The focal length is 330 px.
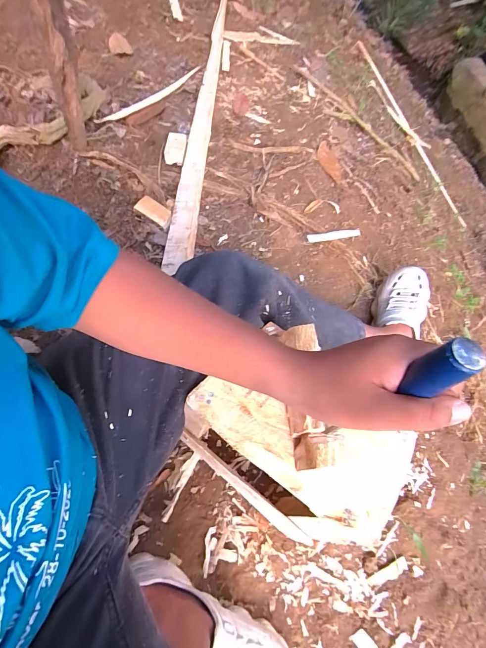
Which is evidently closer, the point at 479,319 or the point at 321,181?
the point at 321,181

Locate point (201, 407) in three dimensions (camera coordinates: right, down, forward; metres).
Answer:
(-0.050, 0.100, 0.396)

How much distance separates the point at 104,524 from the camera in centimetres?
32.9

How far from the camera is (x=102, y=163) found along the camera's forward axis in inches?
30.83

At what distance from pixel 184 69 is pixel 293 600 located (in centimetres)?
141.4

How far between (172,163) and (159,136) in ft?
0.356

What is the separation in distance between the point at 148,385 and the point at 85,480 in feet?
0.415

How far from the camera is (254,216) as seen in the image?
82.4 cm

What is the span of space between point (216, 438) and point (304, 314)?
27.8cm

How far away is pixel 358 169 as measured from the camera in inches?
42.28

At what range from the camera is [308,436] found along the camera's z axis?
1.255 ft

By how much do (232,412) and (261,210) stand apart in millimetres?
587

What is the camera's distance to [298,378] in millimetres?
247

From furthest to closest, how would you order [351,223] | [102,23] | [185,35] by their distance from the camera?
[185,35] → [102,23] → [351,223]

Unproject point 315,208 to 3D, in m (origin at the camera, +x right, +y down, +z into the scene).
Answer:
(0.192, -0.309, 0.882)

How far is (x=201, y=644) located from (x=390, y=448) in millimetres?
336

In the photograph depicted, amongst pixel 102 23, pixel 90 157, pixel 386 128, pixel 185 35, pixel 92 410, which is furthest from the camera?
pixel 386 128

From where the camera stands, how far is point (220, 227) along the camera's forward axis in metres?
0.800

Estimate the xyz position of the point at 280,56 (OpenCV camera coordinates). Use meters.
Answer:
(0.155, -1.095, 1.353)

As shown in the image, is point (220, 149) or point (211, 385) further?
point (220, 149)

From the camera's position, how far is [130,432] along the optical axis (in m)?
0.404

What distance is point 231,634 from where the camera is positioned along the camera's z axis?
429 millimetres

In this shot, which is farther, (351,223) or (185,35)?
(185,35)
